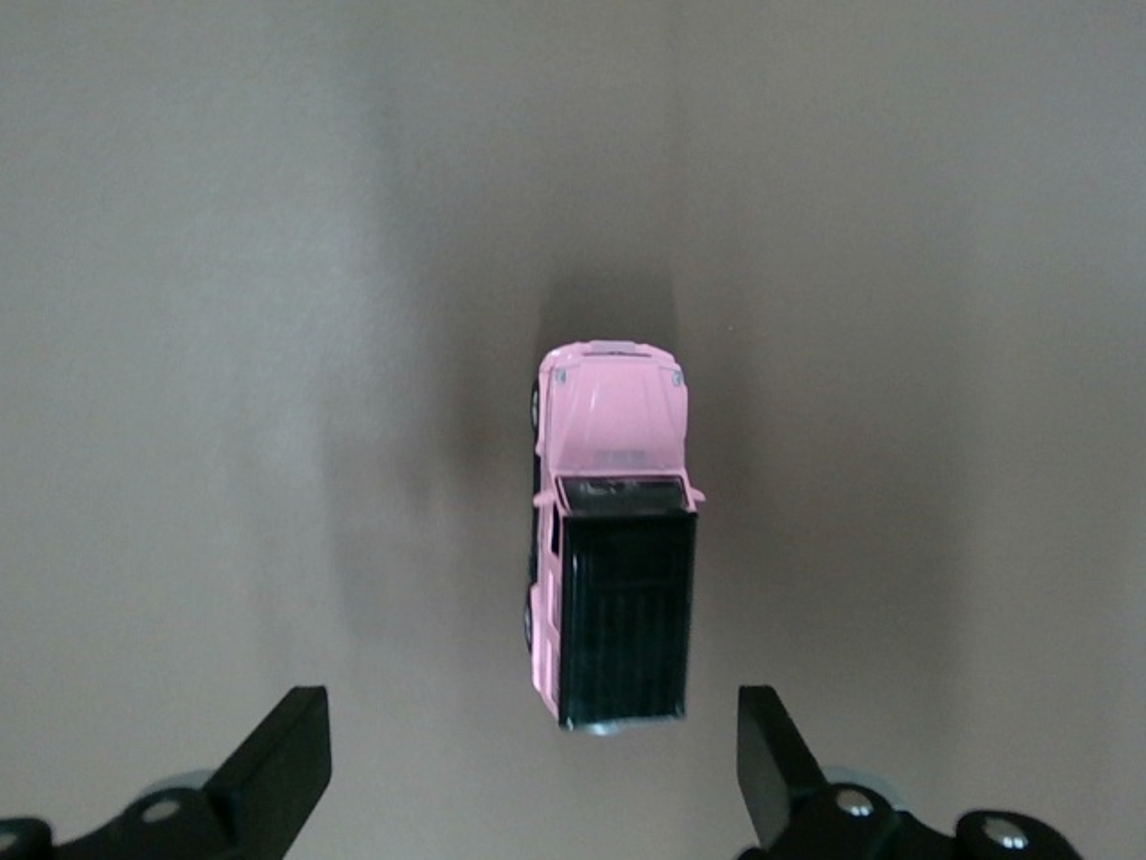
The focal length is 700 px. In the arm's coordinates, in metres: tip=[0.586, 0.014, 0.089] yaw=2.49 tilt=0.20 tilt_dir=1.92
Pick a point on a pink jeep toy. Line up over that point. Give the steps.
Pink jeep toy: pixel (609, 549)
Where the gripper would land: (506, 558)
Gap right in the image ≈ 0.028 m
Gap up in the image ≈ 0.020 m
Image right, in the arm's axes = (cos(yaw), sin(yaw)) = (cos(2.49), sin(2.49)) = (-0.795, 0.606)
Image up, in the arm's axes = (-sin(yaw), cos(yaw)) = (-0.606, -0.795)
Move = gap right × image right + gap up × image up = 0.028 × (-0.795, 0.606) + 0.020 × (-0.606, -0.795) = (-0.034, 0.001) m
New position = tip + move = (0.586, 0.014) + (-0.034, 0.001) = (0.552, 0.015) m
Distance to move = √((-0.034)² + 0.001²) = 0.034 m
Lined up already (within 0.02 m)? 0.034 ≥ 0.02, so no
